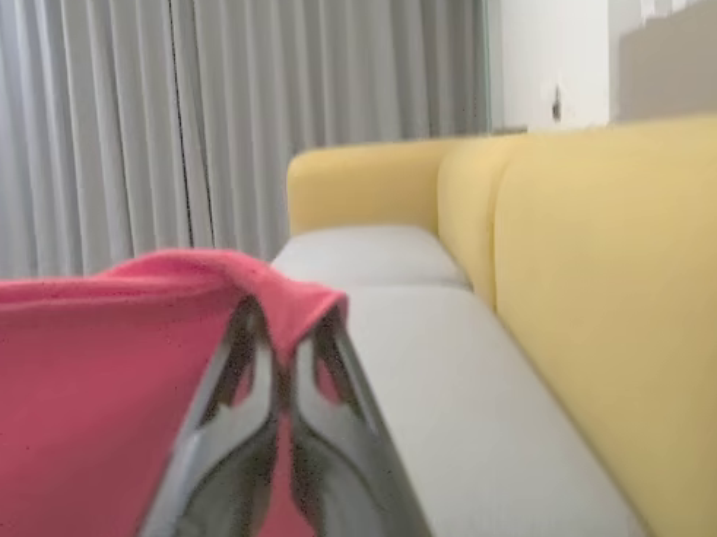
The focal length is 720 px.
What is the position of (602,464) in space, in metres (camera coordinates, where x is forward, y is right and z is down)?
(0.803, 0.258, 0.210)

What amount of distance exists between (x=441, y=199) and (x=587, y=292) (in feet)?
5.460

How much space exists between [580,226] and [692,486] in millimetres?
376

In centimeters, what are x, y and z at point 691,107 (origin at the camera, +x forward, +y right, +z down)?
(131.9, 57.8, -28.3)

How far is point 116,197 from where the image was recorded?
3563 millimetres

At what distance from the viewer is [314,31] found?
11.213 feet

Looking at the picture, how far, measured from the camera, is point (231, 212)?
11.679 feet

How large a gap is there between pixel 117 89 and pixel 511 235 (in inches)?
107.34

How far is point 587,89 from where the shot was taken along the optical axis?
1.871 metres

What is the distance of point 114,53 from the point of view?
345.5cm

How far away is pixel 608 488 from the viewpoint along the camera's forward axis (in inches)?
27.24

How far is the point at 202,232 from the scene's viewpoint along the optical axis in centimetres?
356.6

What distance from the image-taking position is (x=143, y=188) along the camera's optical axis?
3.553 meters

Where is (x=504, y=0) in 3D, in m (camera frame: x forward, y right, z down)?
(2.833, 0.556, -1.035)

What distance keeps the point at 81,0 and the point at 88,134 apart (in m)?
0.661

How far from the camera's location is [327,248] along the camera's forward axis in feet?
7.186

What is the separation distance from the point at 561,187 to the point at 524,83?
1.676 m
